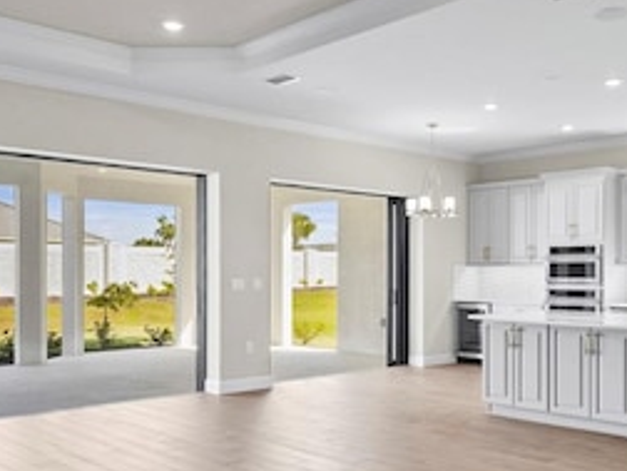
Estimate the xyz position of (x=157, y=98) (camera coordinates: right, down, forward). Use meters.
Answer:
(-1.42, -1.26, 7.19)

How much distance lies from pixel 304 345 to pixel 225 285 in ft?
17.8

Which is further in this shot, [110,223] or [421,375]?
[110,223]

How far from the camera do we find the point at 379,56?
5.65 meters

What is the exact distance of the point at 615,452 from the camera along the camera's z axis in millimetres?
4723

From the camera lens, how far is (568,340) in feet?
18.0

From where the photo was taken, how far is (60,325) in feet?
37.7

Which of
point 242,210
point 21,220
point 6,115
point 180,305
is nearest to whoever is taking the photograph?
point 6,115

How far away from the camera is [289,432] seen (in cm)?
560

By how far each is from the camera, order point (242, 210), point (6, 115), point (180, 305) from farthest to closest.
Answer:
point (180, 305)
point (242, 210)
point (6, 115)

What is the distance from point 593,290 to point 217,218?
177 inches

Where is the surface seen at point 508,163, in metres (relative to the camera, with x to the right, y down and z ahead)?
(2.75, -0.99, 10.10)

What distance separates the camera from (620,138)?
8663 mm

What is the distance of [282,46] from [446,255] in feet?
16.4

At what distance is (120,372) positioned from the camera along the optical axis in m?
9.49

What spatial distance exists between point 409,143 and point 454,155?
101cm

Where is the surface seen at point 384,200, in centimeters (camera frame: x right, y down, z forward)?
(105, -47, 1046)

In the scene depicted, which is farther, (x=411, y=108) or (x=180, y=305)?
(x=180, y=305)

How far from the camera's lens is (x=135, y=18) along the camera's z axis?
5635mm

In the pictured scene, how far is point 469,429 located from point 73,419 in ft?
10.8

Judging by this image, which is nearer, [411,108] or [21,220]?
[411,108]

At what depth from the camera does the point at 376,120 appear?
26.7 ft

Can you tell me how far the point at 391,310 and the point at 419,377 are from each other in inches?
55.5
